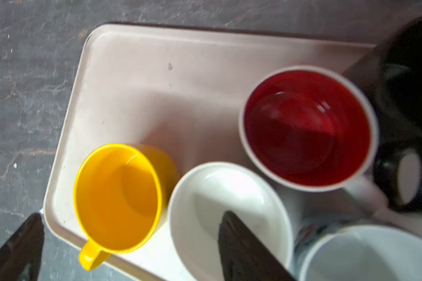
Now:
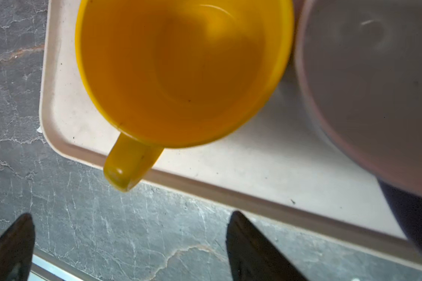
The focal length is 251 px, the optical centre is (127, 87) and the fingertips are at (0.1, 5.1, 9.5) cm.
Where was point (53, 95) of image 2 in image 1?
[55, 189]
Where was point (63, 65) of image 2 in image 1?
[65, 168]
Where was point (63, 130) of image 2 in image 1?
[58, 215]
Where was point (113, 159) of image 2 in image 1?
[85, 251]
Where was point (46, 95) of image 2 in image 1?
[51, 188]
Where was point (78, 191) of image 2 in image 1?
[61, 263]
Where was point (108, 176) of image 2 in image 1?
[81, 261]
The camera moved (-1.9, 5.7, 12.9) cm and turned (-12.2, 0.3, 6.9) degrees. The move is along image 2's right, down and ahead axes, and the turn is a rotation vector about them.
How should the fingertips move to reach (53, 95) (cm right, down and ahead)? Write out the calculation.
In image 1: (55, 189)
Lens distortion: small, but non-square pixels can throw off triangulation
Depth ≈ 23.5 cm
Right of the camera = (x - centre x) · depth / focal length = (53 - 127) · 23.5 / 251 = -6.9 cm
Down from the camera = (y - centre y) · depth / focal length = (95 - 87) · 23.5 / 251 = 0.7 cm
Offset = (right, down, depth) - fingertips = (-6.9, 0.7, 23.5) - (0.1, 5.1, 9.5) = (-7.0, -4.4, 14.0) cm
Would closing now pinch that exact spot? no
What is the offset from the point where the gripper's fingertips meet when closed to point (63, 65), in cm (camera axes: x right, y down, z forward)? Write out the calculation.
In image 1: (65, 168)
Lens distortion: small, but non-square pixels can throw off triangulation
Depth ≈ 23.2 cm
Right of the camera = (x - centre x) · depth / focal length = (63 - 127) · 23.2 / 251 = -5.9 cm
Down from the camera = (y - centre y) · depth / focal length = (65 - 87) · 23.2 / 251 = -2.0 cm
Offset = (right, down, depth) - fingertips = (-5.9, -2.0, 23.2) - (0.1, 5.1, 9.5) = (-6.0, -7.1, 13.7) cm
Would closing now pinch that exact spot? no
